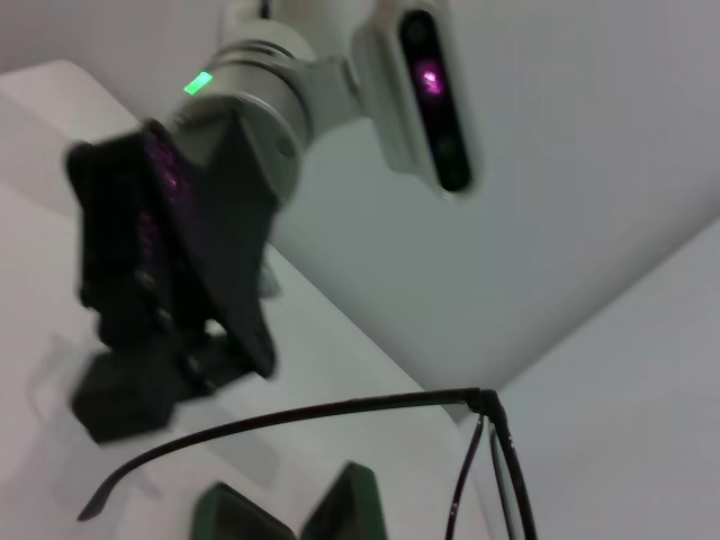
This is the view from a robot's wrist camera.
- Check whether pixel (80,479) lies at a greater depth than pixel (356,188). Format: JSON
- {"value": false}
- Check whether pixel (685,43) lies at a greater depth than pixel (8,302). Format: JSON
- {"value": true}
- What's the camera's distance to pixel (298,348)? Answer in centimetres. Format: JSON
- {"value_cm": 64.9}
